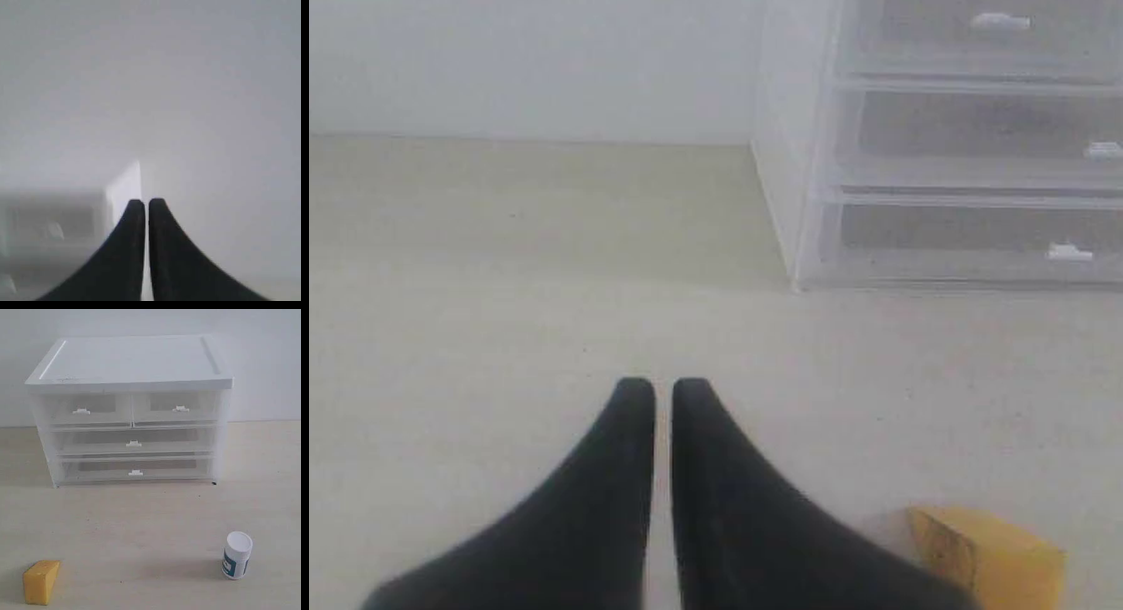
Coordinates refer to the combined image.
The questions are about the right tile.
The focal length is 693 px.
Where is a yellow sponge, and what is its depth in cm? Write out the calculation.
Location: (992, 567)
Edge pixels: (910, 532), (1058, 606)
Size in pixels = sqrt((1058 - 910)^2 + (606 - 532)^2) = 165 px
Physical size: about 6.6 cm
Distance = focal length * physical size / size in pixels = 693 * 6.6 / 165 = 27.7 cm
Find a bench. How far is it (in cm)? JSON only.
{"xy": [435, 313], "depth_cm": 44.2}
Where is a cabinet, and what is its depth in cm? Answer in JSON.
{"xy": [787, 129], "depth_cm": 49.9}
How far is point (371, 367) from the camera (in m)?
0.40
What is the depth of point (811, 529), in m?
0.07
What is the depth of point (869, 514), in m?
0.33
